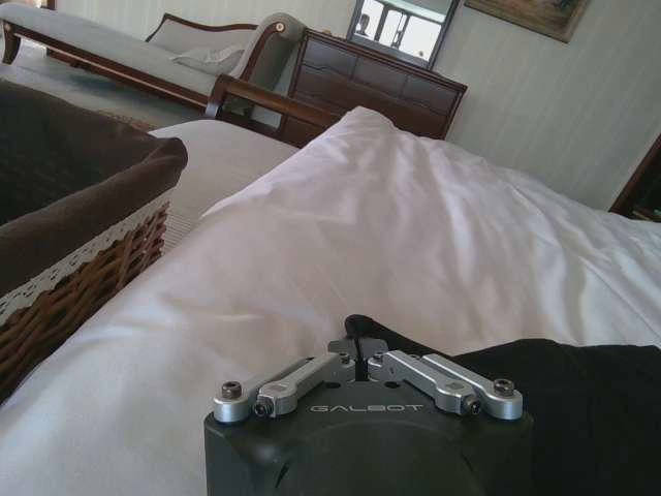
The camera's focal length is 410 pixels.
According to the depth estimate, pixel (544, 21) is 2.850 m from the camera.
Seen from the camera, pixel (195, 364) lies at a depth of 0.161 m.
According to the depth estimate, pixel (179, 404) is 0.145 m from the camera.
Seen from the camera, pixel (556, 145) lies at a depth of 3.162 m.
